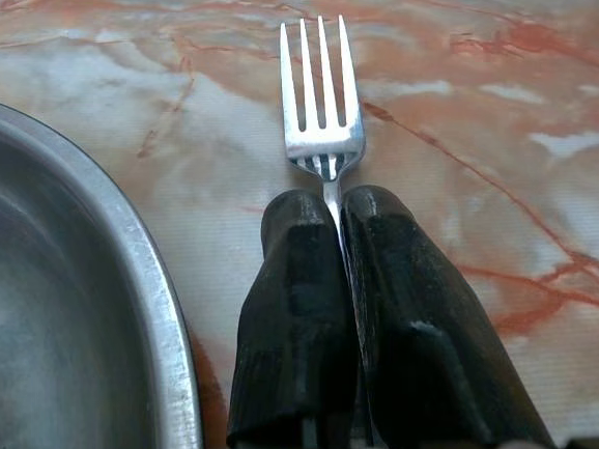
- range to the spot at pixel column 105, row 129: 14.3 centimetres
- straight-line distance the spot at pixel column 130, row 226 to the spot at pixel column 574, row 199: 13.1 centimetres
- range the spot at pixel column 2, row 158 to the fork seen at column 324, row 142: 8.8 centimetres
